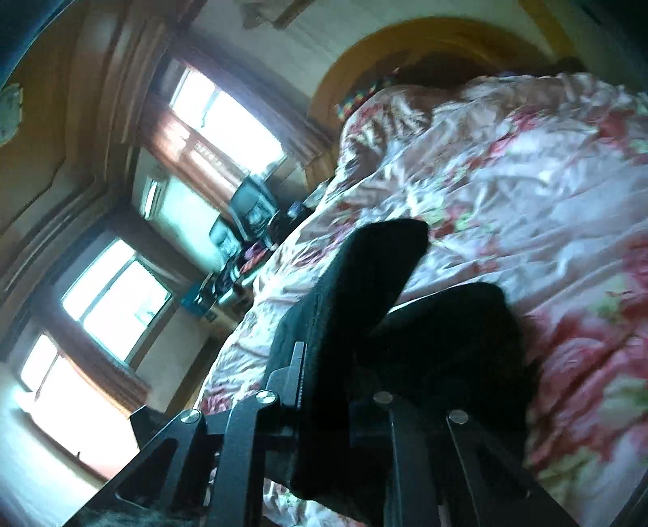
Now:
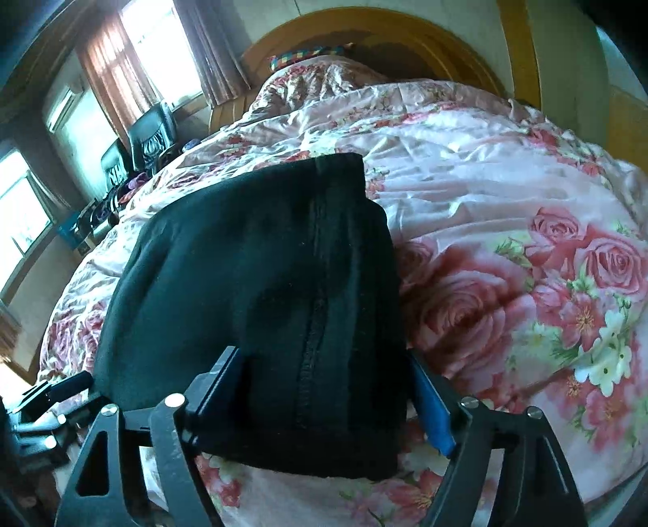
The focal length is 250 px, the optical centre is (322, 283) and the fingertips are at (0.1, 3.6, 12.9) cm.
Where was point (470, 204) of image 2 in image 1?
[576, 259]
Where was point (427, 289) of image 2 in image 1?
[547, 360]
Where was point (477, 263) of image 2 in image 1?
[584, 329]
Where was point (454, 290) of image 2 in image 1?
[566, 359]
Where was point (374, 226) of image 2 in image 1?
[495, 311]
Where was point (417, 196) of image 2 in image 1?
[530, 257]
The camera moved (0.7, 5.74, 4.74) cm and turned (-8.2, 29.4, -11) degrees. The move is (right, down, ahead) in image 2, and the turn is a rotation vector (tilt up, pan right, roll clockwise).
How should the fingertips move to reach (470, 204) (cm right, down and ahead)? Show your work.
Same point in image 1: (576, 259)
Lens distortion: too large to triangulate
Depth by eye ≈ 19.3 cm
Right of the camera ≈ 13.8 cm
Down from the camera ≈ -7.2 cm
Offset = (right, down, depth) - fingertips = (13.8, -7.2, 19.3) - (0.1, 3.6, 12.9) = (13.7, -10.8, 6.4) cm
Would closing now pinch that exact spot? no
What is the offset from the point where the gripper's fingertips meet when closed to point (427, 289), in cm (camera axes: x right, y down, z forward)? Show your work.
Same point in image 1: (547, 360)
Lens distortion: too large to triangulate
Depth by eye ≈ 15.7 cm
Right of the camera ≈ 7.1 cm
Down from the camera ≈ 0.4 cm
Offset = (right, down, depth) - fingertips = (7.1, 0.4, 15.7) - (0.1, 3.6, 12.9) = (7.0, -3.2, 2.8) cm
Would closing now pinch that exact spot? no
